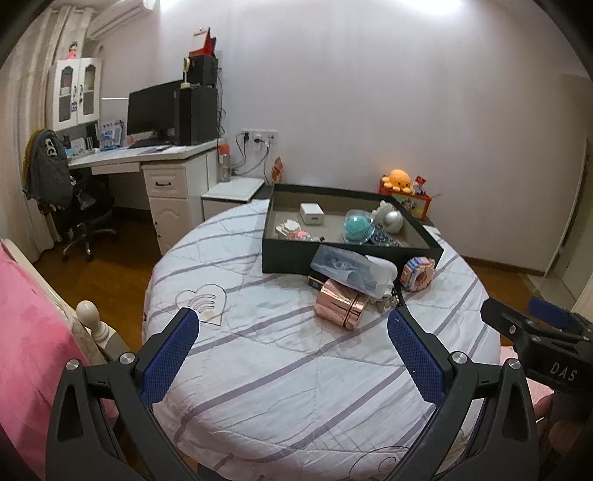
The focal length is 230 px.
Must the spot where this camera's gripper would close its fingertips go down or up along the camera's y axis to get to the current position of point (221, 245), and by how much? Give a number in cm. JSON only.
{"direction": "up", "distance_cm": 3.2}

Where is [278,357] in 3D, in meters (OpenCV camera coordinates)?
(-0.012, 0.112, 0.204)

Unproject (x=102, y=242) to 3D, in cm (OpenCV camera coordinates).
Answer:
(-161.3, -1.2, 145.8)

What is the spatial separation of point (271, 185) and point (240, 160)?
28.8cm

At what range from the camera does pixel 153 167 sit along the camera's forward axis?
40.83 inches

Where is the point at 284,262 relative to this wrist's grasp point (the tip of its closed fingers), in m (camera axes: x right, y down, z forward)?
(-0.009, -0.010, 0.176)

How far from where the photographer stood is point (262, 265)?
31.1 cm

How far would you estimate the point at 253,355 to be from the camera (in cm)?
20.3

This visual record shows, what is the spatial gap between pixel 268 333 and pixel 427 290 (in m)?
0.245

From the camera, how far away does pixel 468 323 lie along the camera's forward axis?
238 millimetres

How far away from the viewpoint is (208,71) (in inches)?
40.29

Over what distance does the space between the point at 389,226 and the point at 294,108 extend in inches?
47.91

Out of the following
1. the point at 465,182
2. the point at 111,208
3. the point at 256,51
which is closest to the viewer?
the point at 256,51

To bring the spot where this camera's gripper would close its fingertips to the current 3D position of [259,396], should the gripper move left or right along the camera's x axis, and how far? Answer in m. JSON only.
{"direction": "left", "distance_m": 0.028}

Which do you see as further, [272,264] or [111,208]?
[111,208]

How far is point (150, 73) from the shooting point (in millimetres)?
1188

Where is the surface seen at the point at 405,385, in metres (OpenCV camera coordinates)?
(0.114, 0.141, 0.174)

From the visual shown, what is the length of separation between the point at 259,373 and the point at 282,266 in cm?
15.4

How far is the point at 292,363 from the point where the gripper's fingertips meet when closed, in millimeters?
107

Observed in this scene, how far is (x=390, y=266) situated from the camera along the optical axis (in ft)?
0.920

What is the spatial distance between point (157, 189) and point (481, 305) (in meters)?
1.417

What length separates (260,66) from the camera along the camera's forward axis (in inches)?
45.32

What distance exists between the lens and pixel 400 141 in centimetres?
129.7

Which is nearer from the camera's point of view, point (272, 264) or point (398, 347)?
point (398, 347)

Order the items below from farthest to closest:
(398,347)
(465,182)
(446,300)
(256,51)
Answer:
(465,182) → (256,51) → (446,300) → (398,347)

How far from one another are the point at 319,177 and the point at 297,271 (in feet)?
4.302
